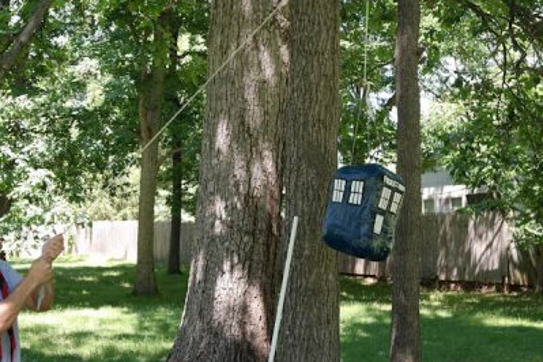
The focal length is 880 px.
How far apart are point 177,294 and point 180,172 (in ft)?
13.3

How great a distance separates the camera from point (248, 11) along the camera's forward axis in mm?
6933

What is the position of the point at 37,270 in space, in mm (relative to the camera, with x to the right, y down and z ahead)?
(-995, 380, 3709)

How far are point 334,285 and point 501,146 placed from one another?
4.46 m

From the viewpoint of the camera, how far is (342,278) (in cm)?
2478

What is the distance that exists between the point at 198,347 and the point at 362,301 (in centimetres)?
1185

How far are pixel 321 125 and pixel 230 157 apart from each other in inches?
73.3

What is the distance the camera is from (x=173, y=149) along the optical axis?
69.0 feet

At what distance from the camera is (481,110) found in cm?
912

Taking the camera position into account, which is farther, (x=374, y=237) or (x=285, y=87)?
(x=285, y=87)

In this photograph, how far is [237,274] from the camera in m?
6.75

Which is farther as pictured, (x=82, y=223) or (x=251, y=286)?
(x=82, y=223)

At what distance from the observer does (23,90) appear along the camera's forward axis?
53.7ft

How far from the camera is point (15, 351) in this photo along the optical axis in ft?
13.1

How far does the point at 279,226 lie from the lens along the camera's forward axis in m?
6.92

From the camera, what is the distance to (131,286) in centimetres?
2197

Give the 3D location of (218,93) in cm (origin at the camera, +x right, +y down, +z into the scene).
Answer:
(-42, -70, 695)

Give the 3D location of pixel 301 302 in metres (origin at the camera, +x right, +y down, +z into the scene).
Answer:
(0.17, 0.69, 5.06)

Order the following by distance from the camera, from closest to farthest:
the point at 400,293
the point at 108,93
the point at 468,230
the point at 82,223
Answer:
the point at 400,293, the point at 82,223, the point at 108,93, the point at 468,230

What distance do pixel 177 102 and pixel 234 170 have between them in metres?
13.7

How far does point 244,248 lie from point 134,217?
181 ft

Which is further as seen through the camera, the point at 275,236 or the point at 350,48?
the point at 350,48

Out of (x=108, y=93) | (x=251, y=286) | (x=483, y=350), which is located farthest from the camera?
(x=108, y=93)
